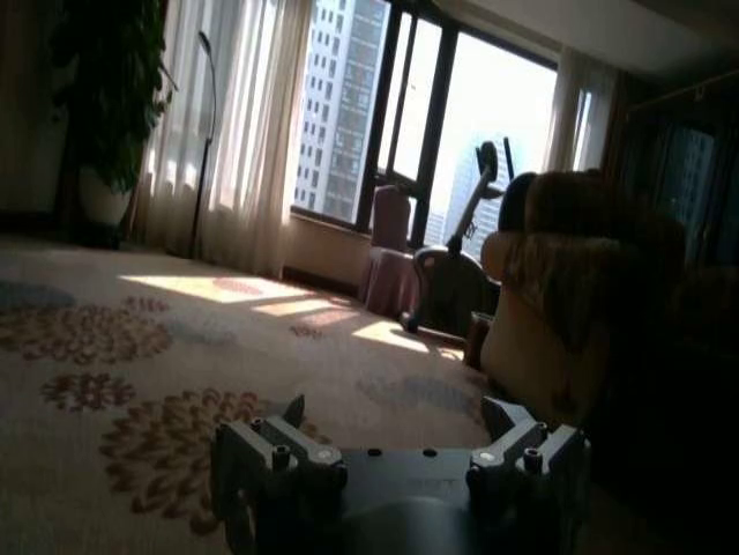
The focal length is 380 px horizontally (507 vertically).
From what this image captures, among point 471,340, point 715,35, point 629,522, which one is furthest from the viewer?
point 715,35

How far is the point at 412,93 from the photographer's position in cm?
384.0

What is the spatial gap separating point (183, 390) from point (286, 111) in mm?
2677

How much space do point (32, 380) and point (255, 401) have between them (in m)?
0.58

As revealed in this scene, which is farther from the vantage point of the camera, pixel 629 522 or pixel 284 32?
pixel 284 32

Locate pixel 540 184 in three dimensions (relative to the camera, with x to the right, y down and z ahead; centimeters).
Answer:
(86.0, -37.9, 192.7)

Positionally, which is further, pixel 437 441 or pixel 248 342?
pixel 248 342

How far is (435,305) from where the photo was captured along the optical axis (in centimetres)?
304.8

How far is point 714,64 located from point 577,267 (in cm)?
322.4

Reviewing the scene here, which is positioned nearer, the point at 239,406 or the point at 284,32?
the point at 239,406

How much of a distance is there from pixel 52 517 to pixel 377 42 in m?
3.80

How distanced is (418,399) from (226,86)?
9.347 ft

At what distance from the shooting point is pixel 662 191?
3513 mm

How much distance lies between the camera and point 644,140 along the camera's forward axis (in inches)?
150.06

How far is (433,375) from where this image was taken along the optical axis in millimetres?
2022

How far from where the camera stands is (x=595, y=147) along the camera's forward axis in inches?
155.96

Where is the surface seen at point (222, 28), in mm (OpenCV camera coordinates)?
(-1358, -1699, 3324)

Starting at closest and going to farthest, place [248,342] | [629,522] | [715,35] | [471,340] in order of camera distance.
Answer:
[629,522], [248,342], [471,340], [715,35]

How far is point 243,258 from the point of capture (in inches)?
134.94

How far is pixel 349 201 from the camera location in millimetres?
3841

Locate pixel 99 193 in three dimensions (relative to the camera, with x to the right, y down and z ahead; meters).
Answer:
(-1.917, -0.465, 2.597)

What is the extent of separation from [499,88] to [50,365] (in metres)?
4.06

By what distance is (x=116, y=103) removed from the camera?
8.340 ft
